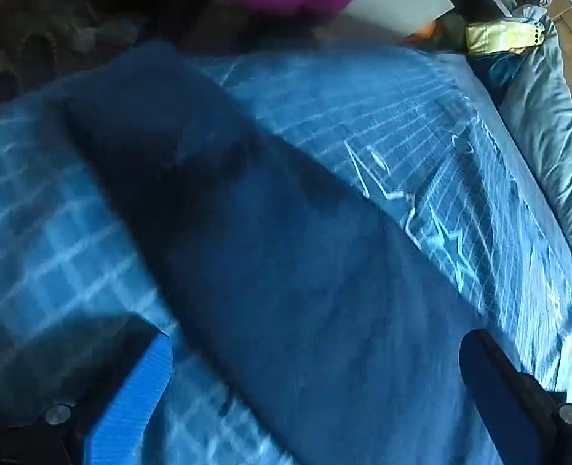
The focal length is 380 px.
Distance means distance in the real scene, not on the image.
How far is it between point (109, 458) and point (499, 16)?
1.110 metres

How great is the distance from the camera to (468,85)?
669mm

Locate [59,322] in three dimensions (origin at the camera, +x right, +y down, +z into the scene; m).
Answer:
(-0.074, 0.028, 0.104)

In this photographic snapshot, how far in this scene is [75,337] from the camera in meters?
0.105

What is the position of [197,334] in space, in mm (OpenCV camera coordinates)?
(-33, 37, 133)

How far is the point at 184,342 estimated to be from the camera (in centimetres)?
13.0

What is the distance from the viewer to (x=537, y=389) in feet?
0.223

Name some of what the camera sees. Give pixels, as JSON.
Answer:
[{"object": "dark sleeve", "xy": [293, 276]}]

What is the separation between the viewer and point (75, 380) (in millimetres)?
99

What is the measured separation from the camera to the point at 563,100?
77.1 centimetres

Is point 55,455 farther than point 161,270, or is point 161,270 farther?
point 161,270

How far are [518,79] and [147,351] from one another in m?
1.070

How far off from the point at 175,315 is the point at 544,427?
121mm

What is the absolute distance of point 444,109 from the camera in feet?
1.491

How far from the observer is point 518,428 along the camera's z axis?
2.51 inches

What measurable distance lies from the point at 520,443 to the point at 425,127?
0.365 metres

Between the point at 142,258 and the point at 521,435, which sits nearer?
the point at 521,435

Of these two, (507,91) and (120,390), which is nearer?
(120,390)
